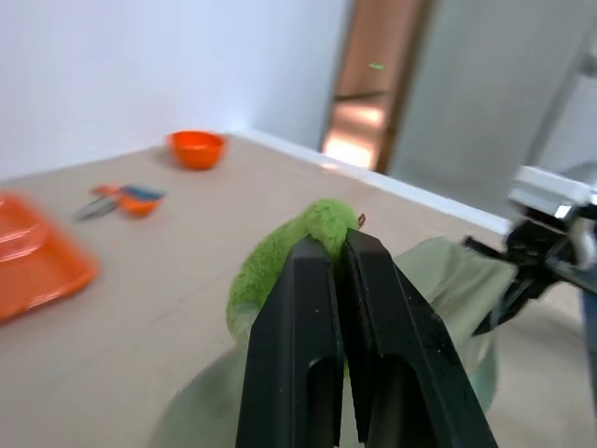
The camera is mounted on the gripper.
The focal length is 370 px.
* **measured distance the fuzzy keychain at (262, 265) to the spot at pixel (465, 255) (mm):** 188
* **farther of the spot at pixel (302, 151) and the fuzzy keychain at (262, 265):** spot at pixel (302, 151)
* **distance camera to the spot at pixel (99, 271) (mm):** 397
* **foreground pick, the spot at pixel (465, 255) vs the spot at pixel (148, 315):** spot at pixel (465, 255)
